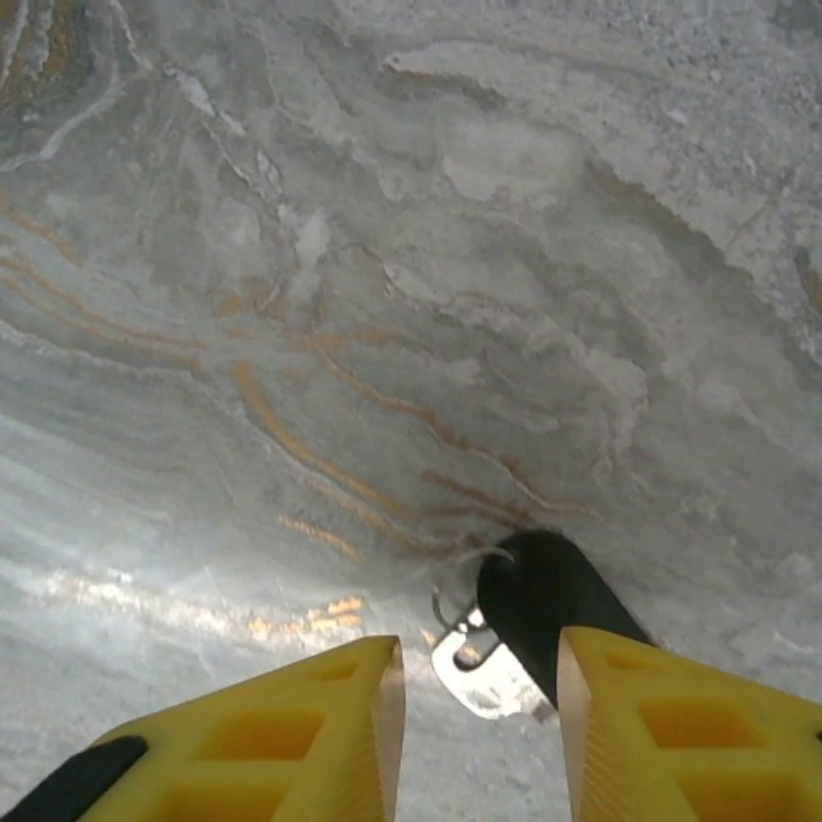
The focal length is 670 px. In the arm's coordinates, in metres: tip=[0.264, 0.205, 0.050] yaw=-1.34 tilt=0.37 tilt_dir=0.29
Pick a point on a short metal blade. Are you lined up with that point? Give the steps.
Short metal blade: pixel (538, 591)
Spot straight below the gripper: (485, 585)
Gap right in the picture ≈ 0.010 m
Gap up in the picture ≈ -0.001 m
Picture right, in the arm's axes = (cos(yaw), sin(yaw)) = (cos(-1.34), sin(-1.34)) = (0.229, -0.973)
Picture up, in the arm's axes = (-sin(yaw), cos(yaw)) = (0.973, 0.229)
Move = gap right · picture right + gap up · picture up = 0.010 · (0.229, -0.973) + (-0.001) · (0.973, 0.229) = (0.001, -0.010) m
Target = tip + move = (0.264, 0.205) + (0.001, -0.010) = (0.265, 0.195) m
Length of the move = √(0.001² + (-0.010)²) = 0.010 m
Lined up (within 0.02 m)? 0.010 < 0.02, so yes
